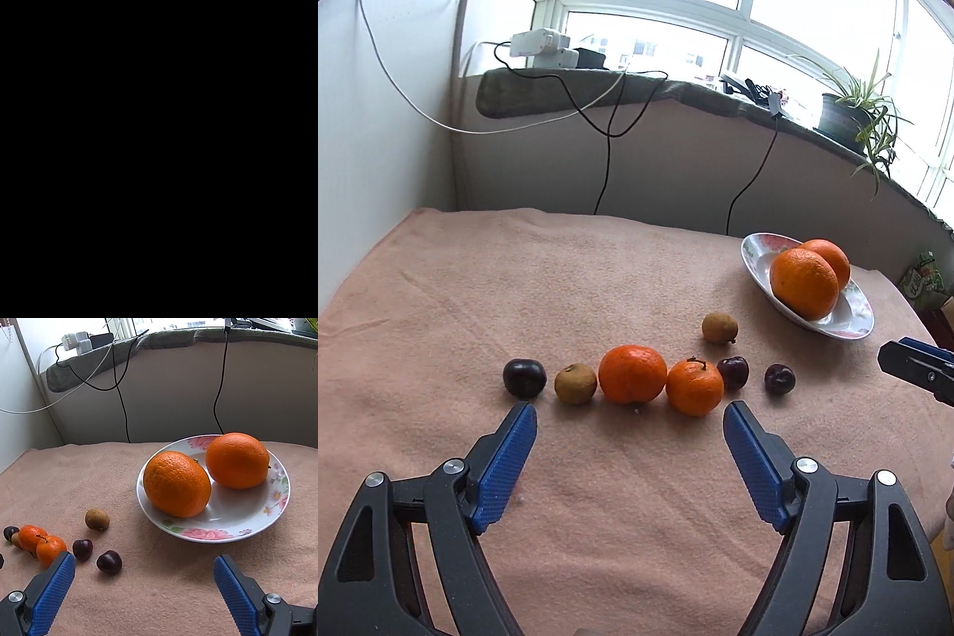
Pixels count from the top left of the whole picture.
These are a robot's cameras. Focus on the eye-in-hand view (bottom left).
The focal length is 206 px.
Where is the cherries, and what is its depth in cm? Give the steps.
Position in the image: (109, 562)
Opposite edges: (98, 556), (121, 568)
Span in pixels = sqrt((121 - 98)^2 + (568 - 556)^2) = 26 px
True span ≈ 2.5 cm
Depth = focal length * true span / span in pixels = 206 * 2.5 / 26 = 19.8 cm
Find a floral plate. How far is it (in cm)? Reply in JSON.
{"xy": [278, 493], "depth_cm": 18.5}
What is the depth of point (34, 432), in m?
0.527
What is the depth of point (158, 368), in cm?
37.8
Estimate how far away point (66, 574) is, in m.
0.100
